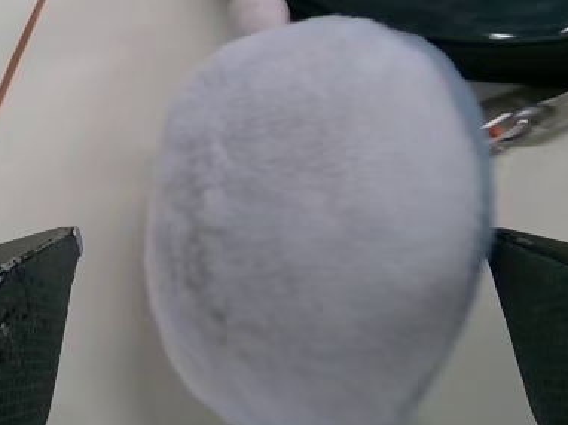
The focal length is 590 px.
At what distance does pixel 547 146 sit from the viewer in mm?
148

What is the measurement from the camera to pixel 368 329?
89 mm

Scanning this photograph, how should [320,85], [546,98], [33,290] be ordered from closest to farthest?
[33,290]
[320,85]
[546,98]

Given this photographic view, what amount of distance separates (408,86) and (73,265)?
2.45 inches

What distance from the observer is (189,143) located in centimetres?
10.2

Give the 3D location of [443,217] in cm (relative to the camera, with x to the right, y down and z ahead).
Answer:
(2.4, 0.1, 9.1)

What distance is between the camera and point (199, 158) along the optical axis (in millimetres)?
99

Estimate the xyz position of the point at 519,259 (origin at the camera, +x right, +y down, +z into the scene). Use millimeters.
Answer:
(35, 7, 90)

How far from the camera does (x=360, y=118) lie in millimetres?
94

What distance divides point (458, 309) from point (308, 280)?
0.02 meters

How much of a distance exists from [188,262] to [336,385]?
30 mm

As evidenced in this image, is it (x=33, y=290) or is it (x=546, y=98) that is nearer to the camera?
(x=33, y=290)

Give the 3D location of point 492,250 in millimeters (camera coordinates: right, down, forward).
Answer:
(33, 6, 96)

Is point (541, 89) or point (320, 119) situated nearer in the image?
point (320, 119)

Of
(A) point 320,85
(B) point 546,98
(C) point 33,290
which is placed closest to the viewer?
(C) point 33,290

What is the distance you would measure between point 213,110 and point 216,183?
0.01 meters

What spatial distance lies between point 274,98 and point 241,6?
0.212 feet

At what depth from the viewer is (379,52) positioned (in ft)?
0.33

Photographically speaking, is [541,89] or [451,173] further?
[541,89]

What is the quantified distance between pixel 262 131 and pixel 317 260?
0.078ft

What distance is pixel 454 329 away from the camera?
0.09 m

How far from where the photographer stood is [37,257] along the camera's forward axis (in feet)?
0.26

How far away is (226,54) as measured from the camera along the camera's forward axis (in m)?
0.11
